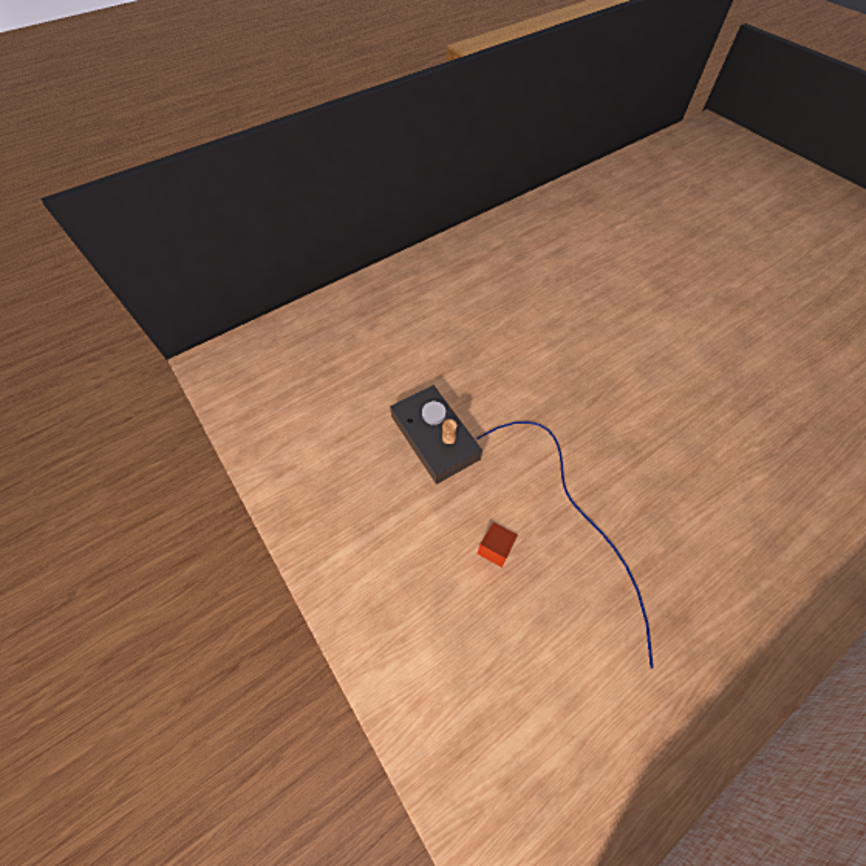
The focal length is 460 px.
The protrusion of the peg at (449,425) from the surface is 41 millimetres.
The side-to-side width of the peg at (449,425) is 22 millimetres.
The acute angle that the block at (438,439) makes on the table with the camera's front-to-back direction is 31°.
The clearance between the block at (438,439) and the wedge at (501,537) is 101 millimetres.
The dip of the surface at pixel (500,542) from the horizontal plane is 41°.
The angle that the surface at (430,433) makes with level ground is 0°.
